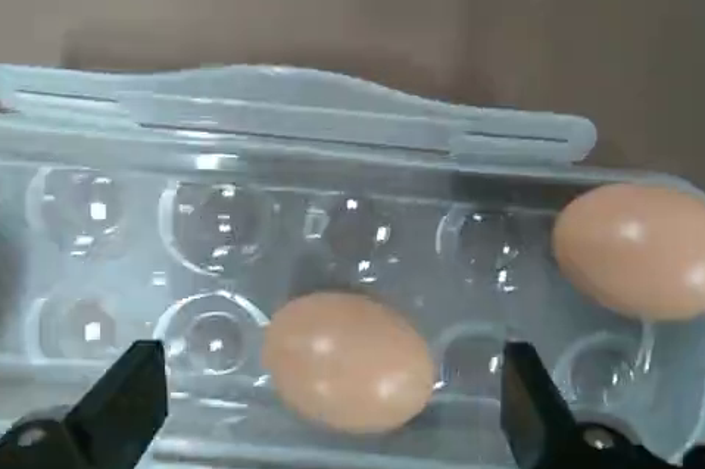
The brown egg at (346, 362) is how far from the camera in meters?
0.176 m
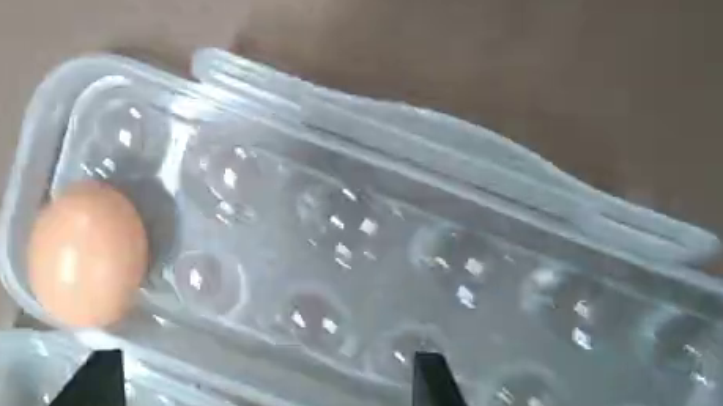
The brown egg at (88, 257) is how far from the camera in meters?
0.215 m
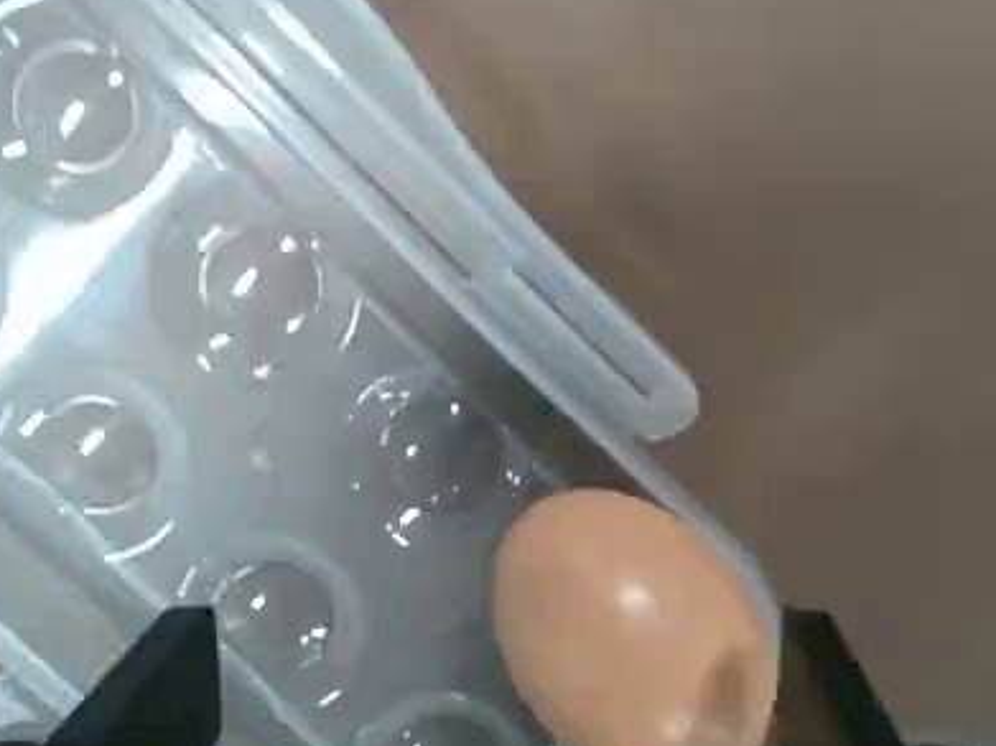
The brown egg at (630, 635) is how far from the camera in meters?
0.154 m
